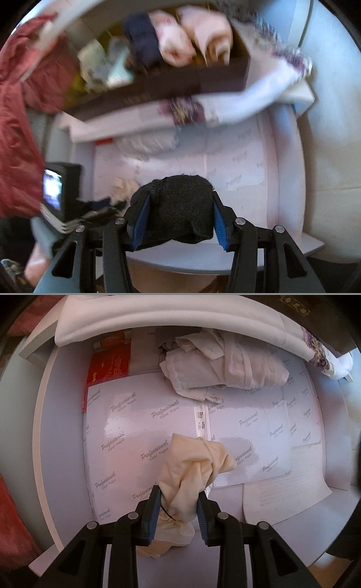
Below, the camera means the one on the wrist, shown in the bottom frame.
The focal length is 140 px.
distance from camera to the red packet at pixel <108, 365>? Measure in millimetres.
160

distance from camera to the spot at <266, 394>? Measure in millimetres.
154

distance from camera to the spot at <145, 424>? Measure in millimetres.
153

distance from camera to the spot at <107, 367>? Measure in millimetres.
160

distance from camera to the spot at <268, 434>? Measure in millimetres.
154

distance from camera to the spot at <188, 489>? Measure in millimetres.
105

